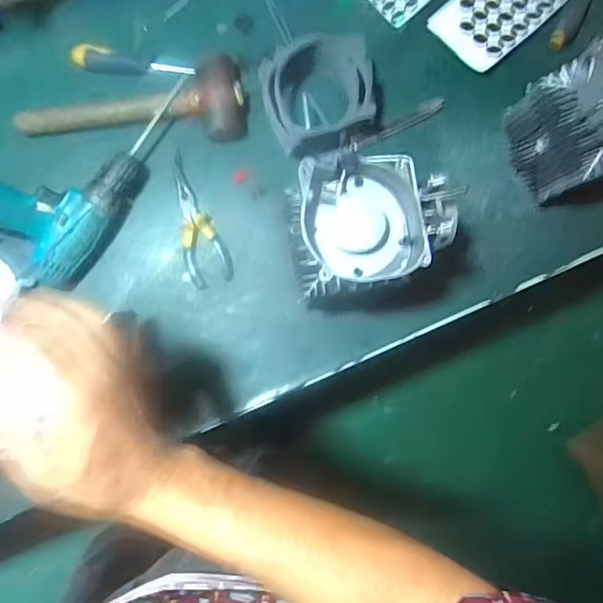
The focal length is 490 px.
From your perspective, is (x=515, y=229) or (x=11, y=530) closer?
(x=515, y=229)

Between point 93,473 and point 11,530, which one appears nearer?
point 93,473

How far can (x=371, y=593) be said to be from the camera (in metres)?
0.32

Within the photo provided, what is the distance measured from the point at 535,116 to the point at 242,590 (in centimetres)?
58.6

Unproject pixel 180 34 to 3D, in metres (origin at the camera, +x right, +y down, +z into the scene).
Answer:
(-0.160, -0.353, 0.643)

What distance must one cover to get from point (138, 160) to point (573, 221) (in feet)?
1.90

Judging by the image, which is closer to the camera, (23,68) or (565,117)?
(565,117)

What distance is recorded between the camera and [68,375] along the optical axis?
31.7 cm

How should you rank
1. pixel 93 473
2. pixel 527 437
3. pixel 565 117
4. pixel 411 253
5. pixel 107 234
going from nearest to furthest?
1. pixel 93 473
2. pixel 411 253
3. pixel 565 117
4. pixel 107 234
5. pixel 527 437

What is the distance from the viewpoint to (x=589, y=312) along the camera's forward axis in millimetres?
1292

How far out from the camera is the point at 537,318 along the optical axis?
52.82 inches

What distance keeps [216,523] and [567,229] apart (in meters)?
0.57

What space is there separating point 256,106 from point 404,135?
20.0 cm

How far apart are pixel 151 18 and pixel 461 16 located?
417mm

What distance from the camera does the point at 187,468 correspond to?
0.35 metres

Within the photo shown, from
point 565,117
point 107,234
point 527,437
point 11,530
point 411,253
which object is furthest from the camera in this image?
point 11,530

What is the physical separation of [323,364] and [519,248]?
308 millimetres

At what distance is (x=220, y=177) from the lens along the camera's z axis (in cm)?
64.1

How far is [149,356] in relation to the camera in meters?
0.63

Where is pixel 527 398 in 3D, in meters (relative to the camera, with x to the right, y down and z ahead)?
(0.646, 0.278, 1.393)

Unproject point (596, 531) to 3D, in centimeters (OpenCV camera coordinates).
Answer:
(84.1, 65.7, 138.8)

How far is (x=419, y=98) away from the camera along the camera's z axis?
0.65 metres

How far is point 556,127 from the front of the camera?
0.54 meters
